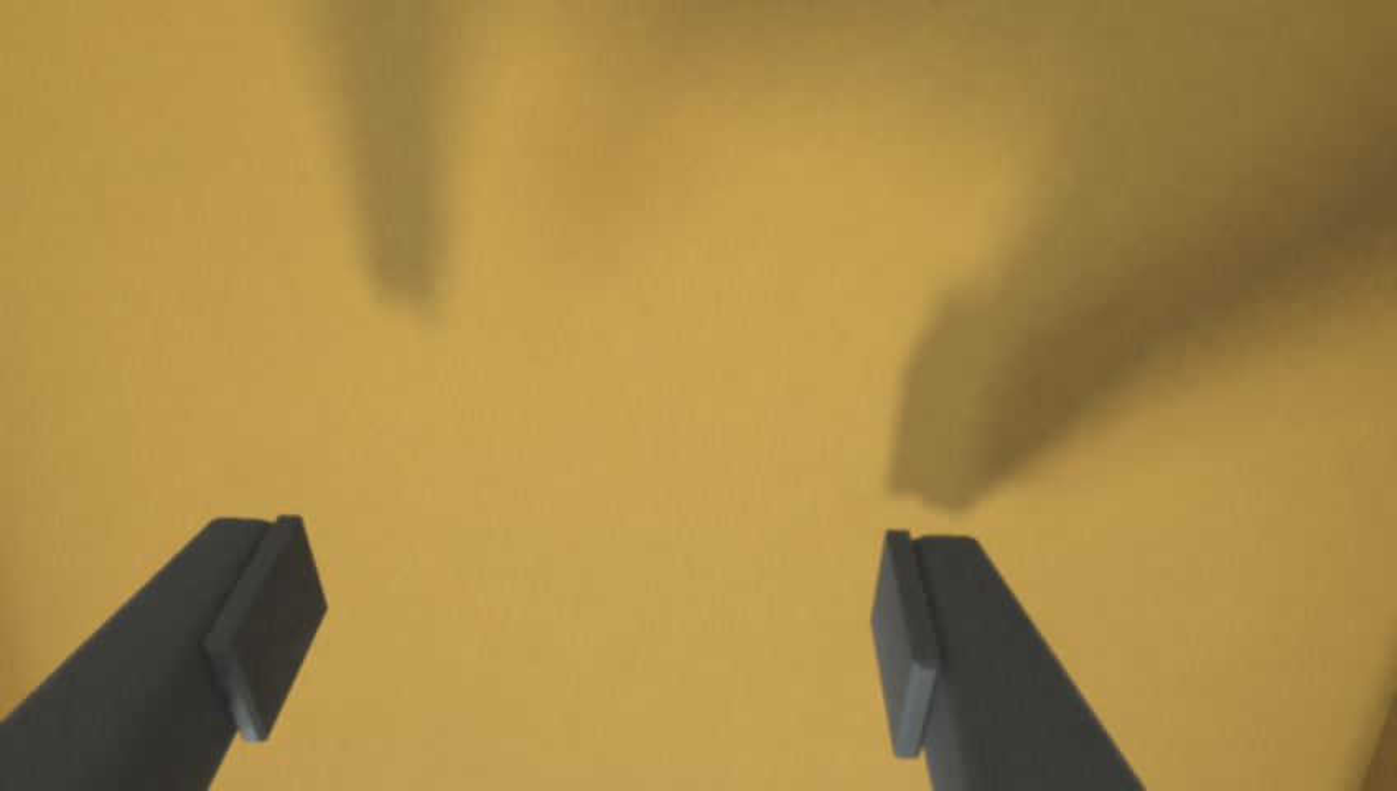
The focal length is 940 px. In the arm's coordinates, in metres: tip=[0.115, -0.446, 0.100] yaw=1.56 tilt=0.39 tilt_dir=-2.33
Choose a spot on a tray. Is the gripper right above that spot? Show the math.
Tray: at (715, 366)
Spot straight below the gripper: (664, 486)
Offset right in the picture ≈ 0.006 m
Offset up in the picture ≈ 0.015 m
Picture right, in the arm's axes = (cos(yaw), sin(yaw)) = (cos(1.56), sin(1.56)) = (0.011, 1.000)
Picture up, in the arm's axes = (-sin(yaw), cos(yaw)) = (-1.000, 0.011)
Move = offset right · picture right + offset up · picture up = 0.006 · (0.011, 1.000) + 0.015 · (-1.000, 0.011) = (-0.015, 0.006) m
Goal = tip + move = (0.115, -0.446) + (-0.015, 0.006) = (0.100, -0.440) m
Distance to move = √((-0.015)² + 0.006²) = 0.016 m
Lined up (within 0.02 m)? 0.016 < 0.02, so yes
